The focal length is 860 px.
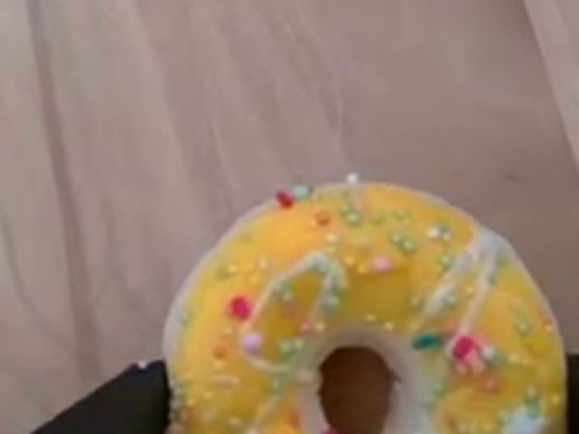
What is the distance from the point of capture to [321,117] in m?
0.121

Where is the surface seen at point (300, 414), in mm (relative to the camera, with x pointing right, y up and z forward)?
(1, -22, 95)

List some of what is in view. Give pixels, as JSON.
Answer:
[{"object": "plump ring donut", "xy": [363, 403]}]

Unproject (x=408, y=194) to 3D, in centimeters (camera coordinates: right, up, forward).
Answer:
(1.4, 0.3, 10.3)

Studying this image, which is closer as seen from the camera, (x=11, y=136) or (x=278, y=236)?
(x=278, y=236)

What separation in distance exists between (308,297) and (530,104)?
0.157 ft

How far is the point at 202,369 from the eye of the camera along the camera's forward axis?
3.75 inches

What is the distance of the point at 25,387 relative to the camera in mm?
113

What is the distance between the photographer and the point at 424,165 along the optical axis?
11.9 cm

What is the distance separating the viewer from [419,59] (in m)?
0.123

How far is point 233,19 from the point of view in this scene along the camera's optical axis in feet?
0.411

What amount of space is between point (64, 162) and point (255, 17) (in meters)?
0.035

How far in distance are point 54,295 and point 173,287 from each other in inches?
0.65

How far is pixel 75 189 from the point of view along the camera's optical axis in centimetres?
12.0

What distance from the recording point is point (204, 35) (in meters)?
0.125

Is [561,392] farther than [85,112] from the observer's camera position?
No

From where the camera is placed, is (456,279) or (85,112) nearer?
(456,279)
